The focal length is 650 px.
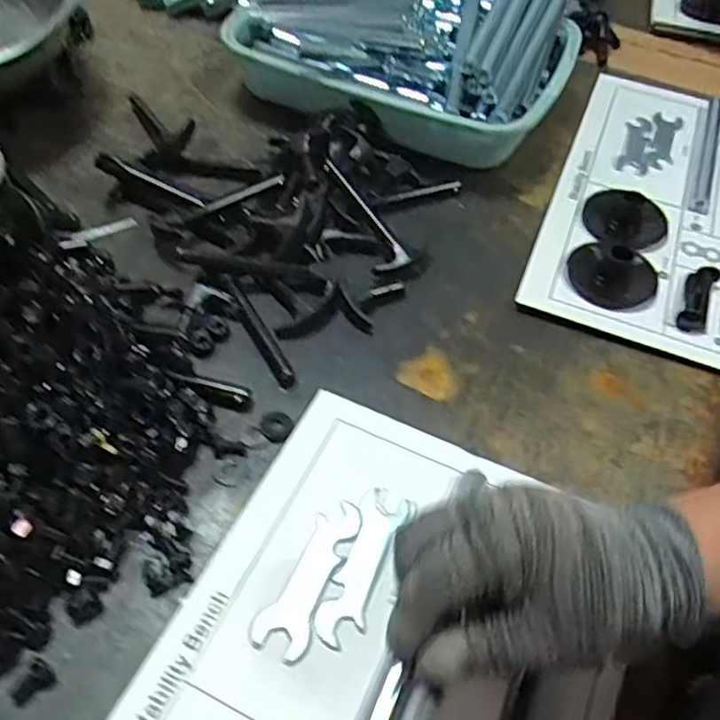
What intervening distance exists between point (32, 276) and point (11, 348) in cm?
5.0

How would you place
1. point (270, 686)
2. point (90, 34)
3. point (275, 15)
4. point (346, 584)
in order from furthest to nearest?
1. point (90, 34)
2. point (275, 15)
3. point (346, 584)
4. point (270, 686)

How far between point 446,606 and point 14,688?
22.1 centimetres

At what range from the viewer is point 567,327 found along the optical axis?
0.497m

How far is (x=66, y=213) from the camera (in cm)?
52.8

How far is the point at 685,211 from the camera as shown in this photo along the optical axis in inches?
22.60

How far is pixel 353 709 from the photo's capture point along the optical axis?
0.330 m

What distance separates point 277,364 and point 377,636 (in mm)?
191

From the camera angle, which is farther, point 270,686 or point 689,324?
point 689,324

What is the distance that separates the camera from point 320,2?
60.1 cm

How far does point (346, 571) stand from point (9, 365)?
0.222m

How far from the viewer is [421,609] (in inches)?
10.77

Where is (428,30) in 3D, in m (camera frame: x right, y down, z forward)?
(0.063, -0.302, 0.600)

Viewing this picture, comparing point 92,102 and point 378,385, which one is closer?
point 378,385

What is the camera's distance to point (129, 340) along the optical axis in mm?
420

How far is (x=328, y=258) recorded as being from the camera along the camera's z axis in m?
0.507

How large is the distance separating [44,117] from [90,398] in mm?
341

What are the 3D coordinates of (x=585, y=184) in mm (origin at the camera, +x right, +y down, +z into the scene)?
(208, -161, 602)

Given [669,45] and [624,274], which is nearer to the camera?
[624,274]

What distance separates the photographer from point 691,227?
1.850 feet

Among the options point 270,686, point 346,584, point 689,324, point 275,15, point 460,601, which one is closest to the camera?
point 460,601

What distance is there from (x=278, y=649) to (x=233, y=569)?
5.1 centimetres

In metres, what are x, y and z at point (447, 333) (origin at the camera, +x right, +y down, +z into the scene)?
(0.065, -0.019, 0.483)
